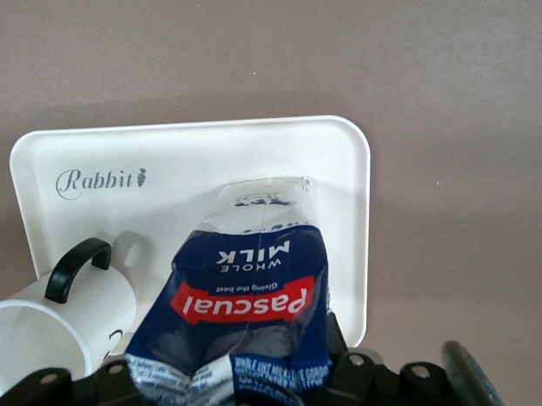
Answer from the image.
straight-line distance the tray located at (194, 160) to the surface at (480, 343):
31.0 cm.
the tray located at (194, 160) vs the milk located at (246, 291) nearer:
The milk.
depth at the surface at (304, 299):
11.7 cm.
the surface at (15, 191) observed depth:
30.7 cm.
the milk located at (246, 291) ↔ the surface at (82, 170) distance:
24.1 cm.
